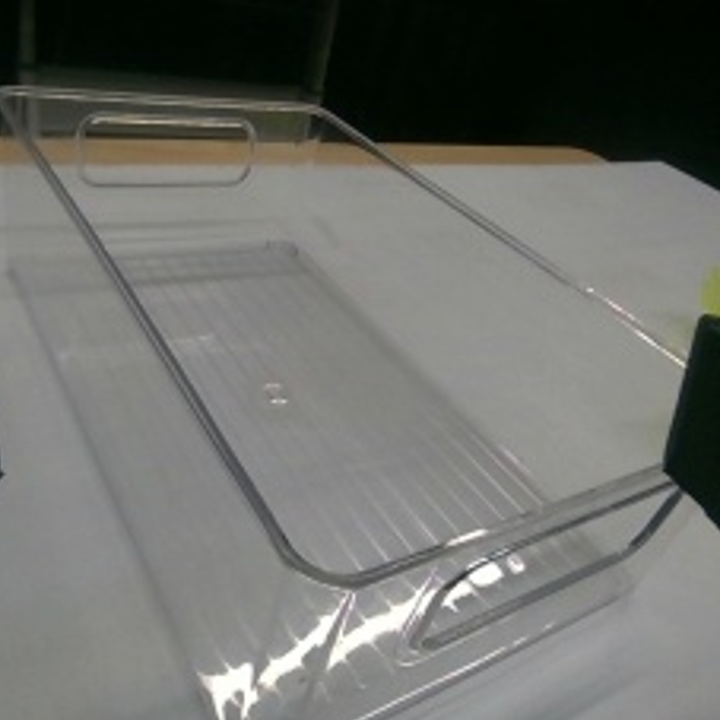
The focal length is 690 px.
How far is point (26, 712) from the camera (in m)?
0.161
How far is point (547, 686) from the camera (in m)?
0.196
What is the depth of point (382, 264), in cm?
32.6
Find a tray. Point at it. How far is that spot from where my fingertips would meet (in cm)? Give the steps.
Where the fingertips would meet: pixel (332, 351), depth ≈ 10.8 cm
Tray: pixel (372, 404), depth ≈ 28.9 cm
Forward = object depth - fingertip depth = 28.9 - 10.8 = 18.1 cm
Right of the fingertips ≈ 2.5 cm
Down from the fingertips ≈ 1.4 cm
Straight-line distance = √(forward² + right² + down²) = √(18.1² + 2.5² + 1.4²) = 18.3 cm
